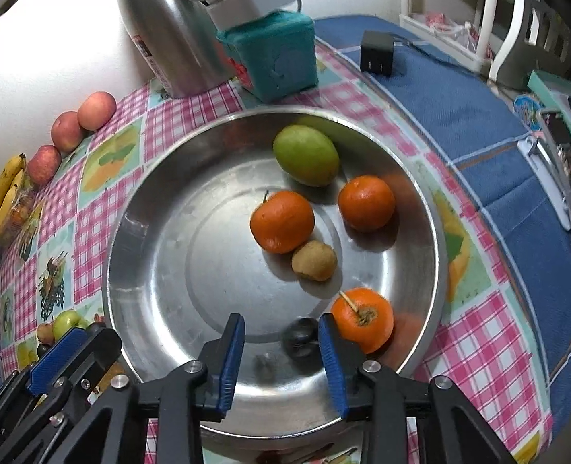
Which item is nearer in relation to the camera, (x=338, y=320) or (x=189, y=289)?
(x=338, y=320)

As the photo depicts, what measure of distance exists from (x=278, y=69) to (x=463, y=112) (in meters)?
0.199

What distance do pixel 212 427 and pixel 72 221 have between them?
297 mm

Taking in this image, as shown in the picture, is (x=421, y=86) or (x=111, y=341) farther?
(x=421, y=86)

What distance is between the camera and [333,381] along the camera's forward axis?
77 millimetres

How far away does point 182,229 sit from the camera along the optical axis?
187 mm

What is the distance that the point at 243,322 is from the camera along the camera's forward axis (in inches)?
4.39

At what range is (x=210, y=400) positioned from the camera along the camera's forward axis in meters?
0.060

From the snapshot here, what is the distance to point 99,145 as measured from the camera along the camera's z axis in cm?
28.1

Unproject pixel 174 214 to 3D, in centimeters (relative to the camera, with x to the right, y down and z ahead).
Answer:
(-9.2, -1.6, 19.2)

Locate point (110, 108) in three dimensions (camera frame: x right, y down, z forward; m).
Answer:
(-0.288, -0.219, 0.299)

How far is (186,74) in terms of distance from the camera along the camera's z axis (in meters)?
0.243

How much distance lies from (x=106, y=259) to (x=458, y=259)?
0.259 meters

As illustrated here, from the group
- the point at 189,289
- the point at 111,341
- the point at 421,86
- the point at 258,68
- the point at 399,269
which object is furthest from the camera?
the point at 421,86

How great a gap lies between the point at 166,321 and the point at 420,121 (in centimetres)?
27.9

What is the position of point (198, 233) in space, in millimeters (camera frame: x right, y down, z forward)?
(-67, 0, 183)

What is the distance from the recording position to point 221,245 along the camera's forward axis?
6.92 inches

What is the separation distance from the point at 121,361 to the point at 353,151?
8.47 inches

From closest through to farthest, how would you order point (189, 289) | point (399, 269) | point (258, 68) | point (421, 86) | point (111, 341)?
point (111, 341) < point (399, 269) < point (189, 289) < point (258, 68) < point (421, 86)

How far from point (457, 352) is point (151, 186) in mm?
256

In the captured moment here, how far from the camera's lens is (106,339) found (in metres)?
0.094

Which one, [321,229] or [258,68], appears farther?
[258,68]

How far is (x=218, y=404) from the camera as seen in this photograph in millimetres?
59
